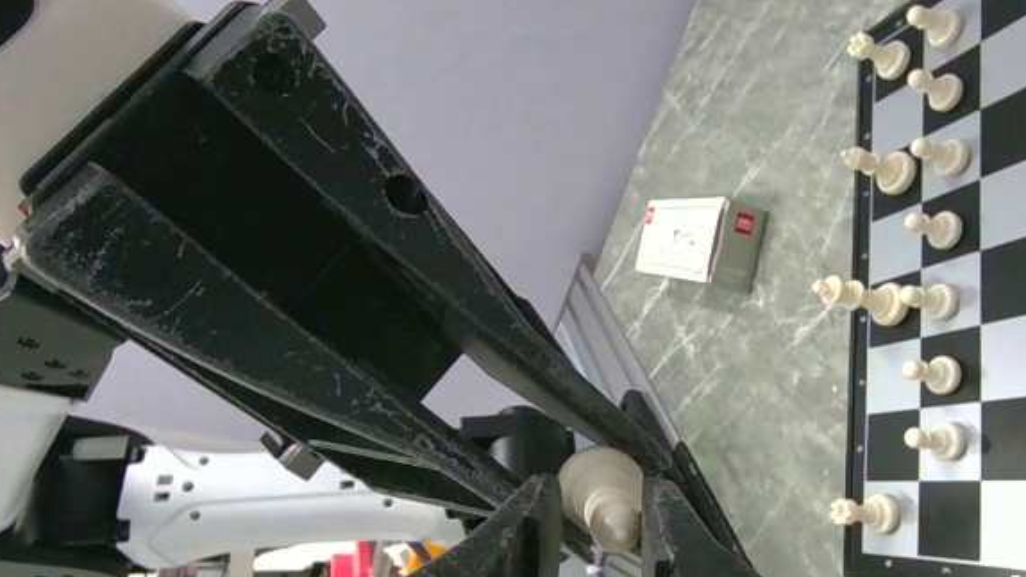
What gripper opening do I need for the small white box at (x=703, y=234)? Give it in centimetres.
5.4cm
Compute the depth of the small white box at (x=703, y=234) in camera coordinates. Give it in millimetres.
489mm
